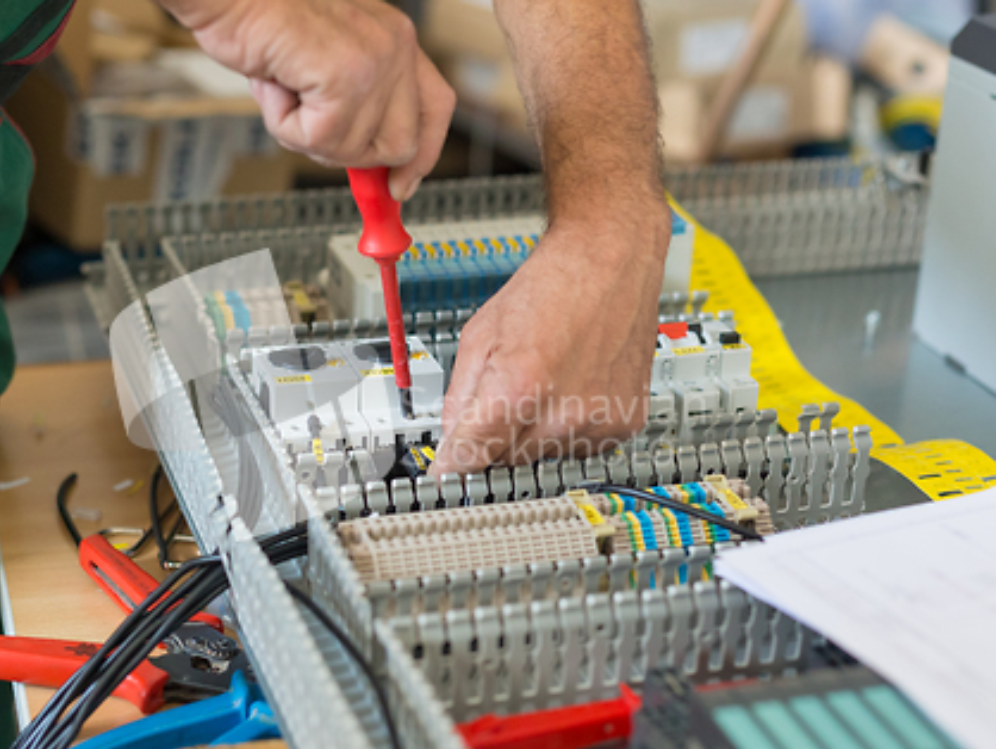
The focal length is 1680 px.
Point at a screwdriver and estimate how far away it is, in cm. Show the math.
Position in the image: (384, 254)
Edges: (370, 170), (411, 418)
Apparent size = sqrt((411 - 370)^2 + (418 - 170)^2) = 251 px
True size: about 13.8 cm
Distance = focal length * true size / apparent size = 1680 * 13.8 / 251 = 92.4 cm
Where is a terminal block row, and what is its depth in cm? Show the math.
Position in the image: (544, 528)
Edges: (349, 552), (763, 509)
Apparent size = sqrt((763 - 349)^2 + (552 - 509)^2) = 416 px
True size: about 21.6 cm
Distance = focal length * true size / apparent size = 1680 * 21.6 / 416 = 87.2 cm
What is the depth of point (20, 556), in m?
1.052
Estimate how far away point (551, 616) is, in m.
0.801
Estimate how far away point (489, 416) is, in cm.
91.7
